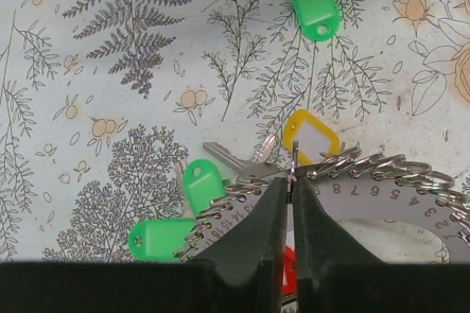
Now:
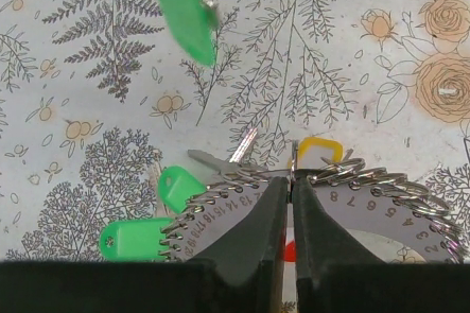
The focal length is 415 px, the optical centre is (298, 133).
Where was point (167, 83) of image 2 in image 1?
[190, 77]
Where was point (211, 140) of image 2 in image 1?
[237, 136]
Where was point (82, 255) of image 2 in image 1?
[114, 254]
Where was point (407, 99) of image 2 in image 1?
[446, 88]
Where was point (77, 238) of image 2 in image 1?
[109, 237]
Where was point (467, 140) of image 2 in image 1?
out of view
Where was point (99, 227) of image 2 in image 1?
[129, 226]
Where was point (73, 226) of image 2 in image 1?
[105, 225]
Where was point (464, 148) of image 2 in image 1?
out of view
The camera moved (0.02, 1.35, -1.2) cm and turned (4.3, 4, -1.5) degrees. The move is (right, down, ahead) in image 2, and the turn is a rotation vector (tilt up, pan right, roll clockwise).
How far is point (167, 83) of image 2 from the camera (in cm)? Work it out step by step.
Same point in image 1: (190, 77)
Lens distortion: small
Without the rotation = (190, 77) rotated by (-4.3, -4, 1.5) degrees = (161, 104)
Parallax in y = 104 − 83 = 21 px
Pixels from centre = 104 − 133 = -29 px
Depth = (focal length × move down − pixels from centre × move ahead) ÷ parallax = (415 × 1.35 − (-29) × (-1.2)) ÷ 21 = (560.25 − 34.8) ÷ 21 = 525.45 ÷ 21 = 25.0 cm
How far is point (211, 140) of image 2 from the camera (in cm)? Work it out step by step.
Same point in image 1: (237, 136)
Lens distortion: small
Without the rotation = (237, 136) rotated by (-4.3, -4, 1.5) degrees = (206, 165)
Parallax in y = 165 − 140 = 25 px
Pixels from centre = 165 − 133 = 32 px
Depth = (focal length × move down − pixels from centre × move ahead) ÷ parallax = (415 × 1.35 − 32 × (-1.2)) ÷ 25 = (560.25 − (-38.4)) ÷ 25 = 598.65 ÷ 25 = 23.9 cm
